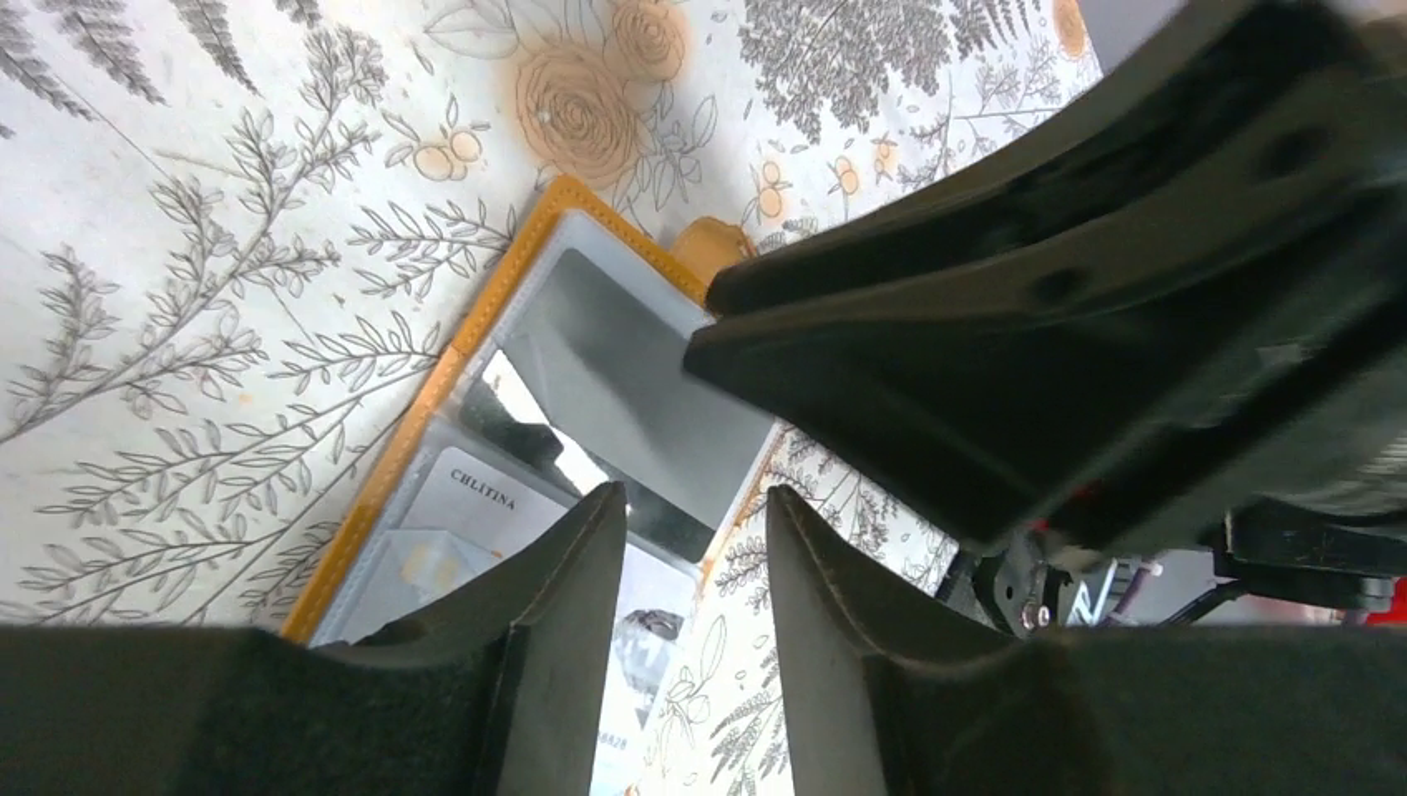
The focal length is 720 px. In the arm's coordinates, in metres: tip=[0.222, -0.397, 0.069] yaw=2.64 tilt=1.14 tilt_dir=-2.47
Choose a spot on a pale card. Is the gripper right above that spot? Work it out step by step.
Pale card: at (473, 499)
Spot straight below the gripper: (555, 494)
Gap right in the picture ≈ -0.028 m
Gap up in the picture ≈ -0.001 m
Picture right, in the arm's axes = (cos(yaw), sin(yaw)) = (cos(2.64), sin(2.64)) = (-0.877, 0.481)
Picture up, in the arm's axes = (-sin(yaw), cos(yaw)) = (-0.481, -0.877)
Move = gap right × picture right + gap up × picture up = -0.028 × (-0.877, 0.481) + (-0.001) × (-0.481, -0.877) = (0.025, -0.013) m
Target = tip + move = (0.222, -0.397) + (0.025, -0.013) = (0.247, -0.410) m
Distance to move = √(0.025² + (-0.013)²) = 0.028 m
Lined up (within 0.02 m)? 0.028 ≥ 0.02, so no
